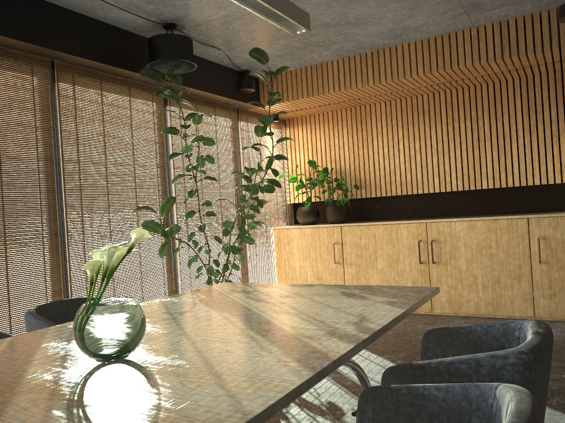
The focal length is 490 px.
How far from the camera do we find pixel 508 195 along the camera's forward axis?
22.1 feet

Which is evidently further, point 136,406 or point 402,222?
point 402,222

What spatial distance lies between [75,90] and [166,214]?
1.54 metres

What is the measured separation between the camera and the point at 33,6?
4.20m

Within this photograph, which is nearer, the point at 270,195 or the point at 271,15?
the point at 271,15

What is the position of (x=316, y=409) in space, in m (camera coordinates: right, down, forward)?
(0.26, 1.49, 3.68)

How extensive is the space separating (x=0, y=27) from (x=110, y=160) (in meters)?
1.57

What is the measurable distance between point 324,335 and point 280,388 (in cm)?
67

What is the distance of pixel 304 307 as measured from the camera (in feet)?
9.54

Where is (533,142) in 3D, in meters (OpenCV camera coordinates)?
(3.27, -0.90, 6.39)

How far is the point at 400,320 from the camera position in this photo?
2.55 meters

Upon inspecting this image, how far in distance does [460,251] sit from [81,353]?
5225mm

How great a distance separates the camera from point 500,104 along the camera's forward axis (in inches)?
259

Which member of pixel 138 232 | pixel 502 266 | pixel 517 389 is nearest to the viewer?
pixel 517 389

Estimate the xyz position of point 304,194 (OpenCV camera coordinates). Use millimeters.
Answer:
(363, -289, 8143)

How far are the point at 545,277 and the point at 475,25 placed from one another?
307cm

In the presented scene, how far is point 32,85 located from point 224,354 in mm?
3570

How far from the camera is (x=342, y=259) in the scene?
23.5ft

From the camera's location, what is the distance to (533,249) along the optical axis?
19.3ft

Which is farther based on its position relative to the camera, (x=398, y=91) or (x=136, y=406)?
(x=398, y=91)

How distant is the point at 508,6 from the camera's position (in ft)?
16.8

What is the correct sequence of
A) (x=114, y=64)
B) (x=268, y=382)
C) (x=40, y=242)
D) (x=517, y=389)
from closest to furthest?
1. (x=517, y=389)
2. (x=268, y=382)
3. (x=40, y=242)
4. (x=114, y=64)

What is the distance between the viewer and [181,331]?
2476 millimetres
